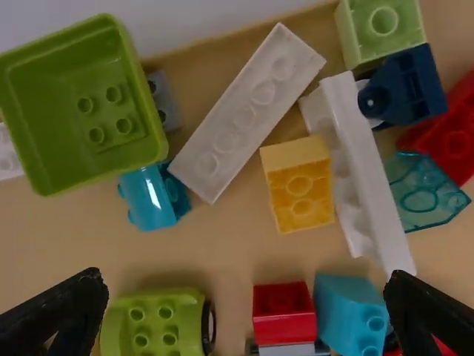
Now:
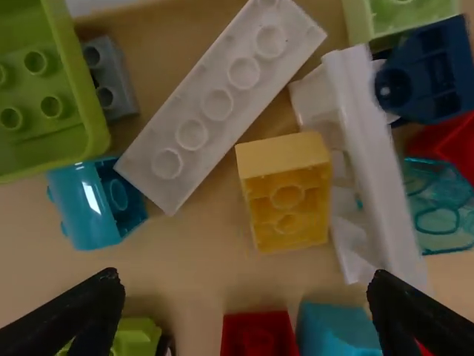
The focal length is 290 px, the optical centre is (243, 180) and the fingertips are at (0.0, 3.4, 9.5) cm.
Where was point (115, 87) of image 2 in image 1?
[167, 109]
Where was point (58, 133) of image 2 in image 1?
[128, 145]
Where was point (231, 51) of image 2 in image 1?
[253, 77]
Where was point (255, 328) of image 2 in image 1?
[279, 293]
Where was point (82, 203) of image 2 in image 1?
[146, 196]
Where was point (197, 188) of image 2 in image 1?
[231, 182]
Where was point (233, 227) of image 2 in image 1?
[260, 212]
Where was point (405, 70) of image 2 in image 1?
[385, 86]
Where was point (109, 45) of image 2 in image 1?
[164, 78]
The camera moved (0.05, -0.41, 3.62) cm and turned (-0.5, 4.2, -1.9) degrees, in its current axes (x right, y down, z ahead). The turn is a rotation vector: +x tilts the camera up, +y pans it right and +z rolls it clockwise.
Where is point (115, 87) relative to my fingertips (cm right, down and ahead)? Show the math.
Same point in image 1: (167, 109)
Lens distortion: small
With the camera's turn undone = (167, 109) rotated by (0.5, -4.2, 1.9) degrees = (146, 102)
Shift in x = 146 - 115 = 31 px
Pixels from centre = 146 - 243 = -97 px
Depth = (focal length * move right - pixels from centre * move ahead) / shift = (290 * 0.05 - (-97) * 3.62) / 31 = (14.5 - (-351.14)) / 31 = 365.64 / 31 = 11.8 cm
Right of the camera = (x - centre x) * depth / focal length = (115 - 243) * 11.8 / 290 = -5.2 cm
Down from the camera = (y - centre y) * depth / focal length = (87 - 180) * 11.8 / 290 = -3.8 cm
From the fingertips = (right, down, depth) - fingertips = (-5.2, -3.8, 11.8) - (0.0, 3.4, 9.5) = (-5.2, -7.2, 2.3) cm
Is that point where the fingertips would close? no
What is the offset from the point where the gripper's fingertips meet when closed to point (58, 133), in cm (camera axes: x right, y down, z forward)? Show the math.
Same point in image 1: (128, 145)
Lens distortion: small
With the camera's turn undone = (128, 145) rotated by (0.5, -4.2, 1.9) degrees = (104, 137)
Shift in x = 104 - 58 = 46 px
Pixels from centre = 104 - 243 = -139 px
Depth = (focal length * move right - pixels from centre * move ahead) / shift = (290 * 0.05 - (-139) * 3.62) / 46 = (14.5 - (-503.18)) / 46 = 517.68 / 46 = 11.3 cm
Right of the camera = (x - centre x) * depth / focal length = (58 - 243) * 11.3 / 290 = -7.2 cm
Down from the camera = (y - centre y) * depth / focal length = (133 - 180) * 11.3 / 290 = -1.8 cm
From the fingertips = (right, down, depth) - fingertips = (-7.2, -1.8, 11.3) - (0.0, 3.4, 9.5) = (-7.2, -5.2, 1.8) cm
Is that point where the fingertips would close? no
